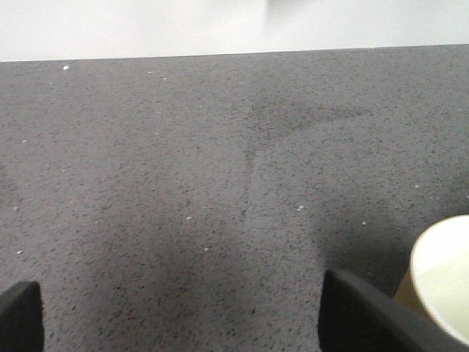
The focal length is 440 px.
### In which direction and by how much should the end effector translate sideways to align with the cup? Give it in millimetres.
Right 161 mm

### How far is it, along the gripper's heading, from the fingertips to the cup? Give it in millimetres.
129 mm

